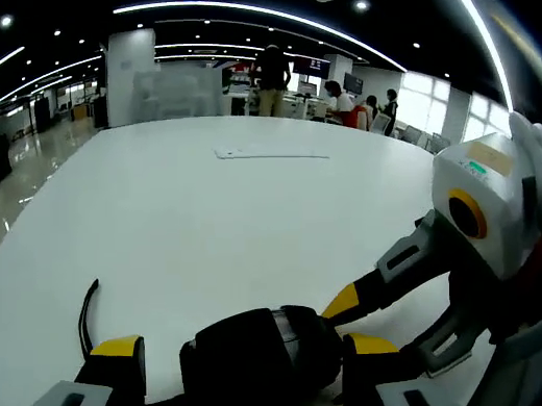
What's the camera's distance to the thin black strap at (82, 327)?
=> Around 4.7 in.
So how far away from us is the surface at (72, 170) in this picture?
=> Around 16.5 in.
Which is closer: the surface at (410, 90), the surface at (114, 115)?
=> The surface at (114, 115).
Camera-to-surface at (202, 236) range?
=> Around 9.7 in.
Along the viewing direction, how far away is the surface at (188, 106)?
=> Around 39.9 in.
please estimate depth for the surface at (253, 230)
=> Around 10.4 in.
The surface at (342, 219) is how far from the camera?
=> Around 12.0 in.
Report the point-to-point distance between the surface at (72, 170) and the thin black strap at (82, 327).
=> Around 20.6 in.
